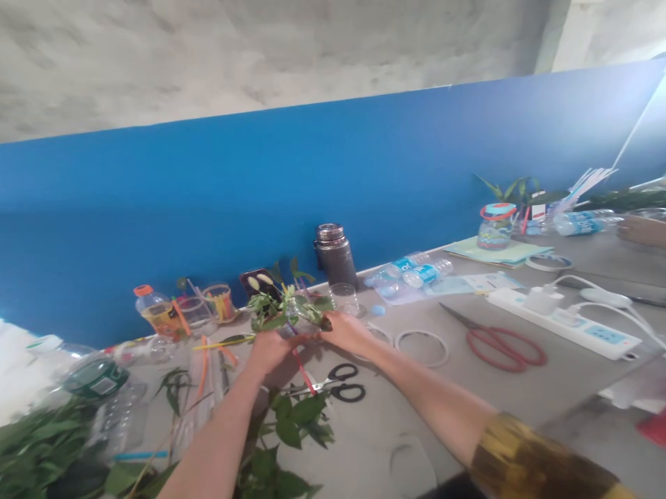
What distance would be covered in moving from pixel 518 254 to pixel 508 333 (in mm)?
381

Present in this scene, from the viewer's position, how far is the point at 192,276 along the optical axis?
0.50 metres

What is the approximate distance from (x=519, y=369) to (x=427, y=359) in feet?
0.45

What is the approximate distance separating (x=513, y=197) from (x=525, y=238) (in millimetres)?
190

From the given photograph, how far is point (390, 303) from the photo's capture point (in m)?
0.57

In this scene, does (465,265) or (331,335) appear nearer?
(331,335)

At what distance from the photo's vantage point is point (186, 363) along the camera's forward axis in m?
0.45

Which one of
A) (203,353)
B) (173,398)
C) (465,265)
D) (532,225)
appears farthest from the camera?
(532,225)

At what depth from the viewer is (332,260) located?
565 millimetres

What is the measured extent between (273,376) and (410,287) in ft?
1.41

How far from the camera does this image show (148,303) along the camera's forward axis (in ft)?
1.52

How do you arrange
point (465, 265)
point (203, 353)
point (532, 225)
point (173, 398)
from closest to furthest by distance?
point (173, 398) → point (203, 353) → point (465, 265) → point (532, 225)

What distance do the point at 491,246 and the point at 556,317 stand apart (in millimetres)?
395

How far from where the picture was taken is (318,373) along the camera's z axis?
0.40 meters

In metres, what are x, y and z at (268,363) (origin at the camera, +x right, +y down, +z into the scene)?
(-0.109, 0.253, 0.358)

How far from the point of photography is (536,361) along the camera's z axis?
15.73 inches

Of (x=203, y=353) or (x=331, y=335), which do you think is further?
(x=203, y=353)

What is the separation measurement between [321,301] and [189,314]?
345 millimetres

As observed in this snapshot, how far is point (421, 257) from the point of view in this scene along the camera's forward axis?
0.69 metres

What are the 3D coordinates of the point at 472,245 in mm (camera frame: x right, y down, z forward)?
(477, -19, 806)

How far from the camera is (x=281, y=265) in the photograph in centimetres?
57.2

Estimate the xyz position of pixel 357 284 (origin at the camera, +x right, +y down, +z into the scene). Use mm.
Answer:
(66, 136, 637)

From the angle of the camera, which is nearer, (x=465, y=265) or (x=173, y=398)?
(x=173, y=398)
